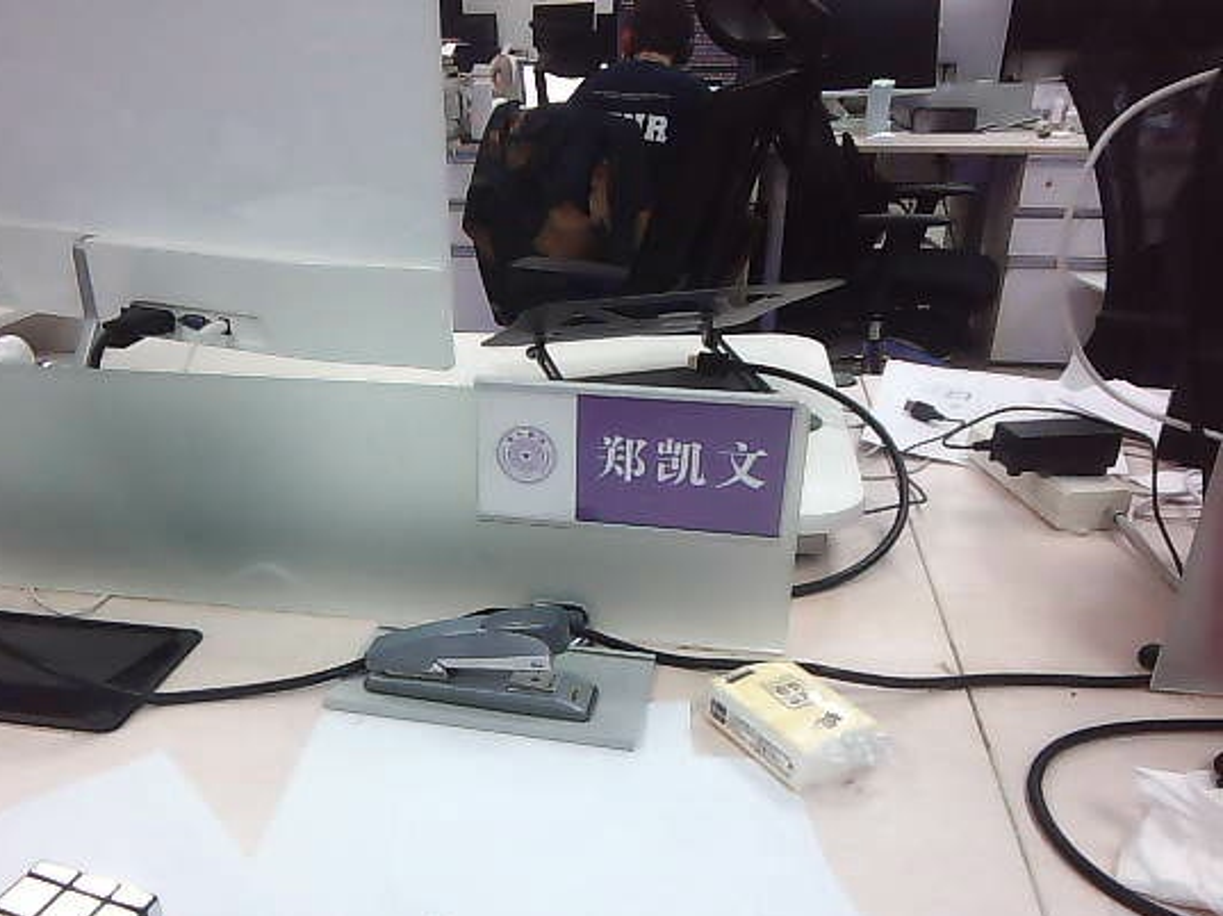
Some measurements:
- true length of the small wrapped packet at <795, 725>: 8.4 centimeters
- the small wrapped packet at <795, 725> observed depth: 52.9 centimeters
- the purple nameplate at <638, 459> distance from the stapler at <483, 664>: 14.7 centimeters
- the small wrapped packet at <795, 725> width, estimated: 5.5 centimeters
